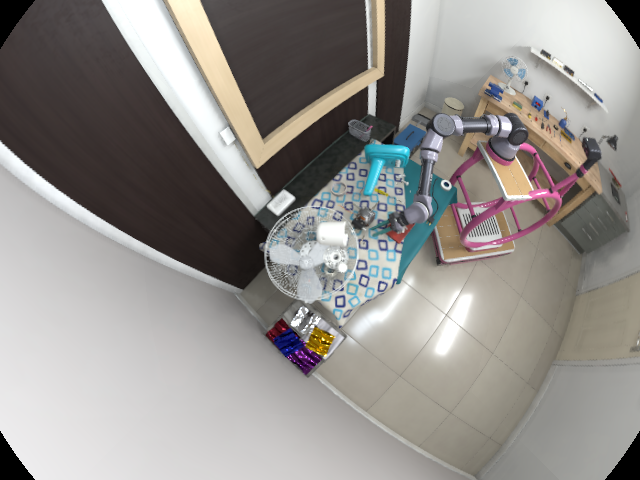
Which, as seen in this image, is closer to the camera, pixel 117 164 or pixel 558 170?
pixel 117 164

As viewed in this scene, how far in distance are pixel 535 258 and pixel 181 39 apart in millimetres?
2995

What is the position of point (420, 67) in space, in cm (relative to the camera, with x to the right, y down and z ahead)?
(107.4, -184.3, 173.1)

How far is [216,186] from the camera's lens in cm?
100.4

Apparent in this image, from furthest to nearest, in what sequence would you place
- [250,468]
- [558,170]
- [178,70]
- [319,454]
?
1. [558,170]
2. [319,454]
3. [178,70]
4. [250,468]

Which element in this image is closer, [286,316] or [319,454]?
[319,454]

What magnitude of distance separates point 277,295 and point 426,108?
2939 millimetres

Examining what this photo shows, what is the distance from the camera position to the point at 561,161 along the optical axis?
3.519ft

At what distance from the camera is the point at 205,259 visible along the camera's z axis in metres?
1.246

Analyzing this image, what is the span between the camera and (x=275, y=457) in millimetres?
428

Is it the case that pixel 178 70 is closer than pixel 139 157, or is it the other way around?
pixel 178 70

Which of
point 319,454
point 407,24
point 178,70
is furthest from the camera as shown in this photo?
point 407,24

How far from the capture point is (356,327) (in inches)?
63.45

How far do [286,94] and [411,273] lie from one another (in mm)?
1546

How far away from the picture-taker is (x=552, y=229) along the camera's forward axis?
62.01 inches

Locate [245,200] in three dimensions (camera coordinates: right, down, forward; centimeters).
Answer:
(-43.2, -22.9, 124.0)

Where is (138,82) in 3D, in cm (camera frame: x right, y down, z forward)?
(-58.8, -51.1, 42.6)

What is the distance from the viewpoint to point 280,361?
4.042 feet

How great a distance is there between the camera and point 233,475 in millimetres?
278

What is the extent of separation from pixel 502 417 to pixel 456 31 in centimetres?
373.3

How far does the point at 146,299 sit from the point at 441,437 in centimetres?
218.8

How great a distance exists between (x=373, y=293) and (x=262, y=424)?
714mm

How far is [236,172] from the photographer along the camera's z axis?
107.5cm
